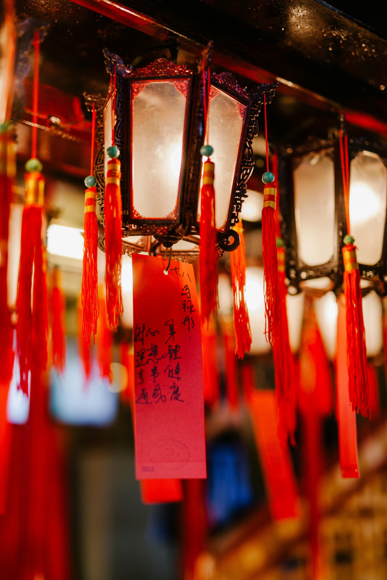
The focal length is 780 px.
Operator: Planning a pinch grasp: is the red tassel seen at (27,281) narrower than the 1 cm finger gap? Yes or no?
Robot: No
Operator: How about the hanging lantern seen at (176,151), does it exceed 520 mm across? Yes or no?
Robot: No
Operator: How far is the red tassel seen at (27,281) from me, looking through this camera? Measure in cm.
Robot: 83.5
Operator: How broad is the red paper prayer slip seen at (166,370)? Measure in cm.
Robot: 7.5
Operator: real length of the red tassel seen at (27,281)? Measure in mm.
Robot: 239
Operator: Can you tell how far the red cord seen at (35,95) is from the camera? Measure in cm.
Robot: 91.0
